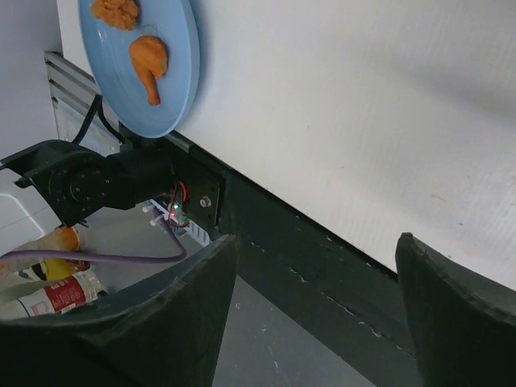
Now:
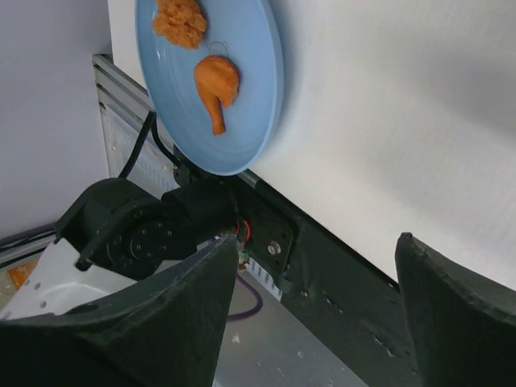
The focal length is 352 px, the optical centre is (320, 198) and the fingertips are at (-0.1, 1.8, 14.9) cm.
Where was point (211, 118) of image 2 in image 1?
[147, 90]
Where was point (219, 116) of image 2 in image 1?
[154, 89]
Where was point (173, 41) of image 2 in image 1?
[110, 23]
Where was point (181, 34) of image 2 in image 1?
[116, 17]
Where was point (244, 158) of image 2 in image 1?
[173, 121]
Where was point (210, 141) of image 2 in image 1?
[147, 112]
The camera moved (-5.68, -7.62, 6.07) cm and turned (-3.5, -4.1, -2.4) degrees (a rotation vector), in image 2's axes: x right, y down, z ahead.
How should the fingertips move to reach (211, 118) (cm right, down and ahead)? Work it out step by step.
In image 1: (147, 90)
Lens distortion: small
With the camera's turn undone = (147, 90) rotated by (3.5, 4.1, 2.4) degrees = (179, 63)
Shift in y = 63 − 118 = -55 px
Pixels from centre = 63 − 198 = -135 px
Depth = (focal length × move down − pixels from centre × move ahead) / shift = (352 × (-7.62) − (-135) × 6.07) / (-55) = (-2682.24 − (-819.45)) / (-55) = -1862.79 / (-55) = 33.9 cm
Right of the camera = (x − centre x) × depth / focal length = (211 − 320) × 33.9 / 352 = -10.5 cm
Down from the camera = (y − centre y) × depth / focal length = (118 − 198) × 33.9 / 352 = -7.7 cm
Offset = (right, down, depth) − fingertips = (-10.5, -7.7, 33.9) − (-0.1, 1.8, 14.9) = (-10.4, -9.5, 19.0) cm
Is that point where the fingertips would close? no
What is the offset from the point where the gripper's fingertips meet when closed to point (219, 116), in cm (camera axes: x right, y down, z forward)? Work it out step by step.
In image 1: (154, 89)
Lens distortion: small
With the camera's turn undone = (154, 89) rotated by (3.5, 4.1, 2.4) degrees = (186, 62)
Shift in y = 62 − 116 = -54 px
Pixels from centre = 62 − 198 = -136 px
Depth = (focal length × move down − pixels from centre × move ahead) / shift = (352 × (-7.62) − (-136) × 6.07) / (-54) = (-2682.24 − (-825.52)) / (-54) = -1856.72 / (-54) = 34.4 cm
Right of the camera = (x − centre x) × depth / focal length = (219 − 320) × 34.4 / 352 = -9.9 cm
Down from the camera = (y − centre y) × depth / focal length = (116 − 198) × 34.4 / 352 = -8.0 cm
Offset = (right, down, depth) − fingertips = (-9.9, -8.0, 34.4) − (-0.1, 1.8, 14.9) = (-9.8, -9.8, 19.5) cm
Is that point where the fingertips would close? no
